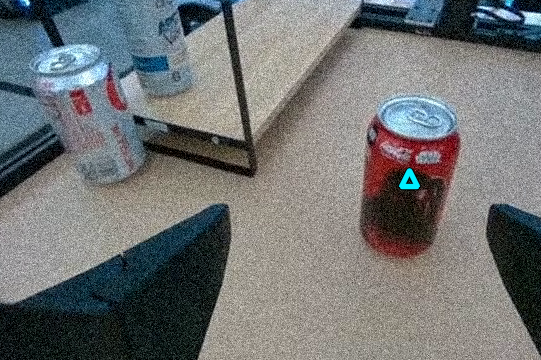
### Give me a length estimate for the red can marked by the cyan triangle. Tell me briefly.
Best guess, 13.1 centimetres.

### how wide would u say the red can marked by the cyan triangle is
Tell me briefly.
Something like 6.3 centimetres.

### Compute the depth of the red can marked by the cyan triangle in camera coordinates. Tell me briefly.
It's about 27.6 centimetres away.

